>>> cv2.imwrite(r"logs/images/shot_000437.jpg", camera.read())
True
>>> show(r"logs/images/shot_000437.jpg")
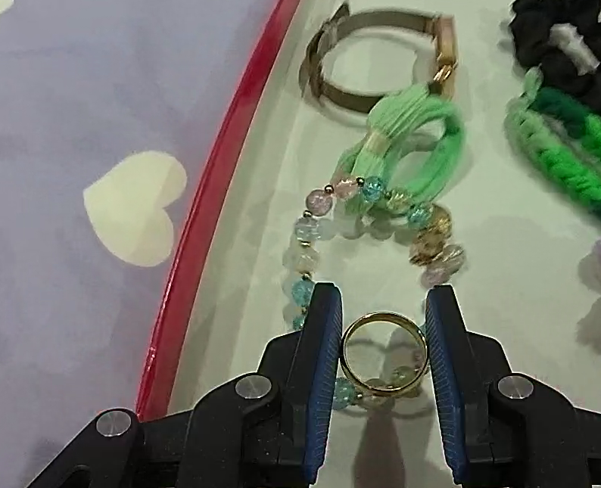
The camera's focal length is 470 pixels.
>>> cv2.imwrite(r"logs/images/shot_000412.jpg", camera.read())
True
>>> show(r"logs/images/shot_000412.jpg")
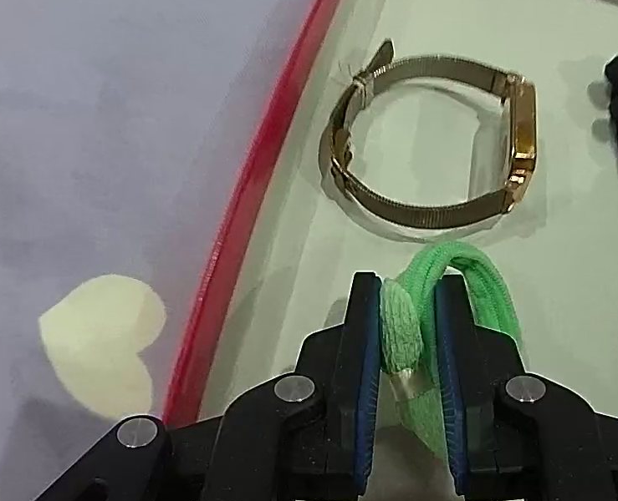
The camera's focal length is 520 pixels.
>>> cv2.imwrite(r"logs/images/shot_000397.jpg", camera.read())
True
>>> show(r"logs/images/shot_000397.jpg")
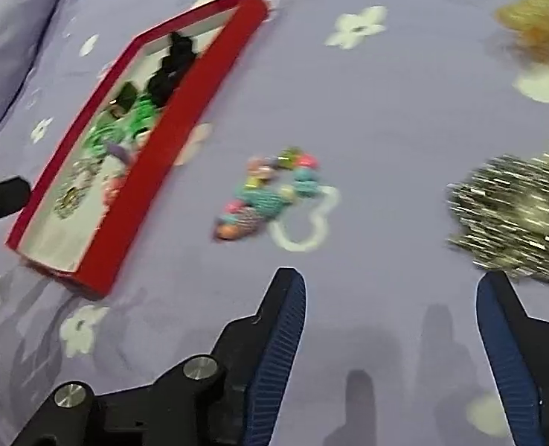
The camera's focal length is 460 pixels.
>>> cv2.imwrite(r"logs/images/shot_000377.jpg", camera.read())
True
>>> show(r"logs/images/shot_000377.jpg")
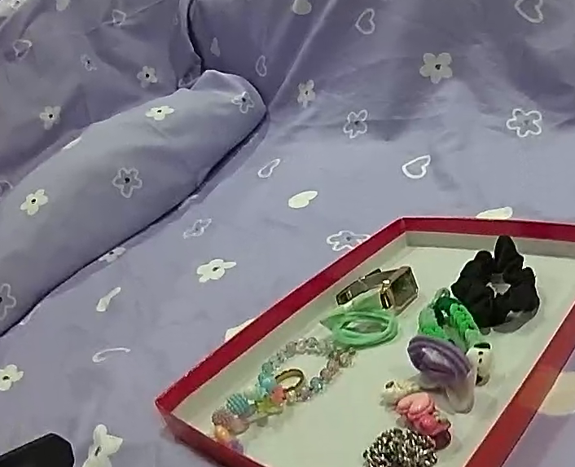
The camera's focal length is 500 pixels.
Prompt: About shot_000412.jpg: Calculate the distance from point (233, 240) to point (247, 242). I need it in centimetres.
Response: Approx. 0.7 centimeters

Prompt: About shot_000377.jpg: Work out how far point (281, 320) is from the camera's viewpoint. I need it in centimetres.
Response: Approx. 38.3 centimeters

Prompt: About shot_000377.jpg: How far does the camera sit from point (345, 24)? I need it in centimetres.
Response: Approx. 70.8 centimeters

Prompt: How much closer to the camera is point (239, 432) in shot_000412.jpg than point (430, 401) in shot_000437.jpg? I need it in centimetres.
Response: 5.6 centimeters

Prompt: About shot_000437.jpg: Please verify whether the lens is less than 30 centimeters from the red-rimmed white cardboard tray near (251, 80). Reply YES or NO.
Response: YES

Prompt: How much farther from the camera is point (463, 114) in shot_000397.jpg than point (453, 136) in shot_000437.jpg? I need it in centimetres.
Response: 4.5 centimeters

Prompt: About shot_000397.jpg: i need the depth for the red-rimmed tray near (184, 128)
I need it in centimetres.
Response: Approx. 33.3 centimeters

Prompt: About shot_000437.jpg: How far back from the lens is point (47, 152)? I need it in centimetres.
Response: Approx. 15.6 centimeters

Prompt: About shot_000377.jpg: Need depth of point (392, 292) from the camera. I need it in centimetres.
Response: Approx. 36.5 centimeters

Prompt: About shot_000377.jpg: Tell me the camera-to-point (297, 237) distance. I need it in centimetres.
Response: Approx. 54.1 centimeters

